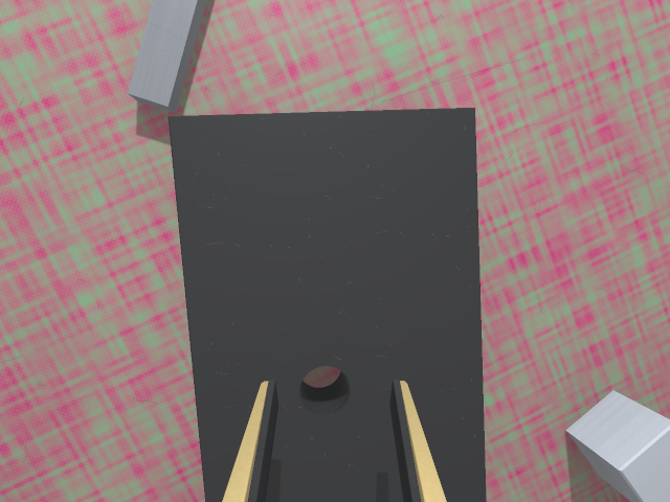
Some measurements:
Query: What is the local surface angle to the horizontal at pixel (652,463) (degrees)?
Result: 0 deg.
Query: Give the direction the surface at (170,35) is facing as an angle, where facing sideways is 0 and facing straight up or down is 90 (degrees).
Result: 90 deg.
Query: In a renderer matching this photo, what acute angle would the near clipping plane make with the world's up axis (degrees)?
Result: 82 deg.
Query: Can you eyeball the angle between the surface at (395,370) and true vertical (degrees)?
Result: 90 deg.
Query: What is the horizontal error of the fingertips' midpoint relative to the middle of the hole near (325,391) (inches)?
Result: 0.4 inches.
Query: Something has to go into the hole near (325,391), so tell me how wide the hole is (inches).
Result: 0.7 inches.
